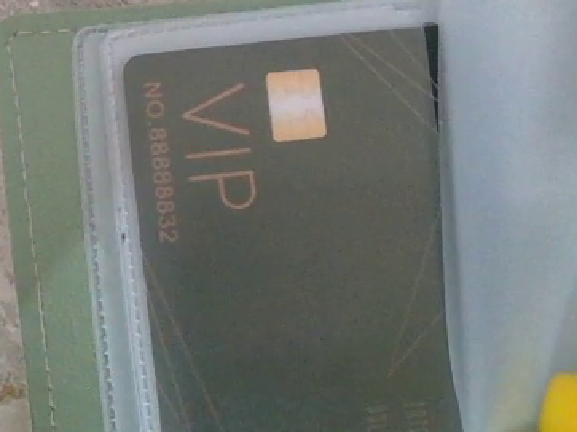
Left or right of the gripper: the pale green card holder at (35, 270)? left
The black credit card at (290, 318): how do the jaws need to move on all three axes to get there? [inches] 0.4 inches right, 0.4 inches up, 0.3 inches forward
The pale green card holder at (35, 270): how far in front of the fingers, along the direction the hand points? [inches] 0.6 inches
